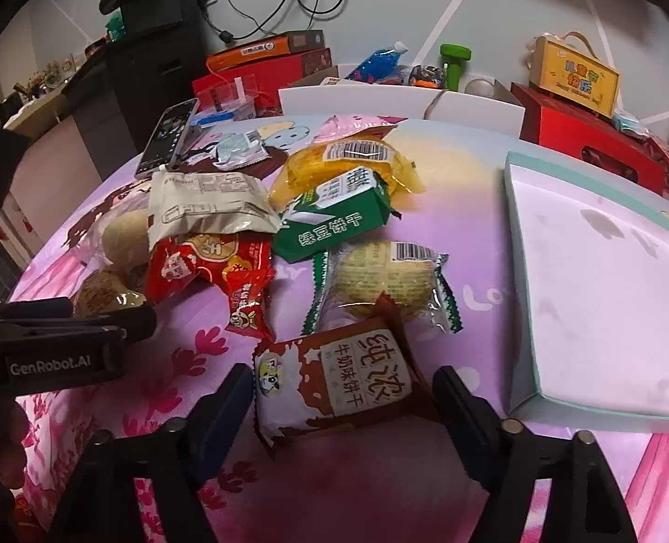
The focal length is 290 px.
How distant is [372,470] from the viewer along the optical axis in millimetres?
95

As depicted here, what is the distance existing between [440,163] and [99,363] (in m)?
0.295

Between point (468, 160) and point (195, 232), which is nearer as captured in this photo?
point (195, 232)

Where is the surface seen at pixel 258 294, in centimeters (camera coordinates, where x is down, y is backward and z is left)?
(1.2, -14.0, 3.8)

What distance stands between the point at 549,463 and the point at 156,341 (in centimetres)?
19.8

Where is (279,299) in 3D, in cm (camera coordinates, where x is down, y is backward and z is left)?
(1.6, -16.2, 3.2)

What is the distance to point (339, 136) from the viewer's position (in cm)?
20.8

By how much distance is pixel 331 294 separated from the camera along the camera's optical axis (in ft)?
0.493

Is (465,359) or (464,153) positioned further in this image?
(464,153)

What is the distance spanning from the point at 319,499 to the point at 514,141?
16.89 inches

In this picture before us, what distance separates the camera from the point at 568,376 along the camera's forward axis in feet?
0.341

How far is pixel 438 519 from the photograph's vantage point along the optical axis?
76 mm

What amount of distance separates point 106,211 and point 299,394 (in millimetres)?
366

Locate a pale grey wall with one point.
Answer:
(474,6)

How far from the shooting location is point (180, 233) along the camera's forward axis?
0.138 meters

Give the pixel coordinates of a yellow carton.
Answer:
[575,80]

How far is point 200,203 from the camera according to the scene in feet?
0.465

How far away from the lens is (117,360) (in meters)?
0.082

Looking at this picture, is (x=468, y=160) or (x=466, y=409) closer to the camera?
(x=466, y=409)
